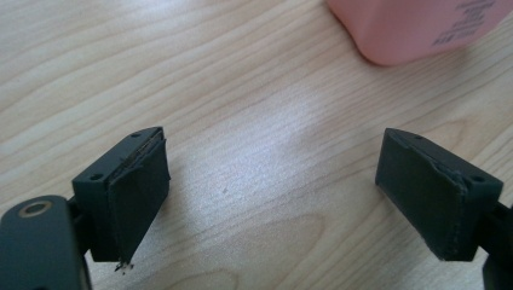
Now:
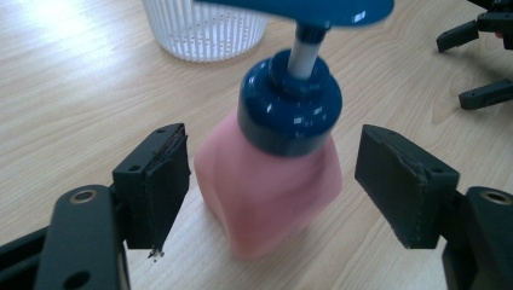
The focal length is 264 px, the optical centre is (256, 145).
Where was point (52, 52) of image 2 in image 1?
out of view
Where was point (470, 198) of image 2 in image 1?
on the gripper
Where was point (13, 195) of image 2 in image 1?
out of view
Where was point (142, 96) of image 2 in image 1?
out of view
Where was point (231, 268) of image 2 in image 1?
[355, 77]
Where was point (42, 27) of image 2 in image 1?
out of view
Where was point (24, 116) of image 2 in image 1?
out of view
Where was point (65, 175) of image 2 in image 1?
out of view
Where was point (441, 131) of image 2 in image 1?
out of view
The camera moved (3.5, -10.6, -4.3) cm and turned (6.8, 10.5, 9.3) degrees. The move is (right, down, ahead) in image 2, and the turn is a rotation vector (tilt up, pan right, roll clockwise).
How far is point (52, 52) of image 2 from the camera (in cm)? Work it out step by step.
Match in image 1: out of view, so can't triangulate
Depth by eye ≈ 26.7 cm
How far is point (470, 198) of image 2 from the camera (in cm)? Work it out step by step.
Match in image 1: it moves with the camera, so can't triangulate
Depth by eye ≈ 6.6 cm
